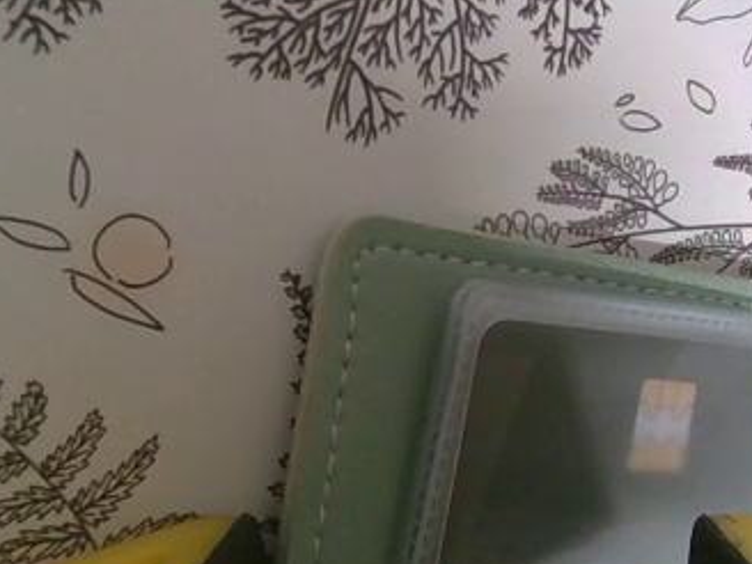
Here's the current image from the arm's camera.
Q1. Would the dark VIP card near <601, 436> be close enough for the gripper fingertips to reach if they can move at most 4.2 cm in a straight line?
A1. yes

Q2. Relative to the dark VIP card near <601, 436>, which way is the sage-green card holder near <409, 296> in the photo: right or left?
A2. left

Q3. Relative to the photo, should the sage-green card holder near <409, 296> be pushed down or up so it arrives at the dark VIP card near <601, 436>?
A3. down

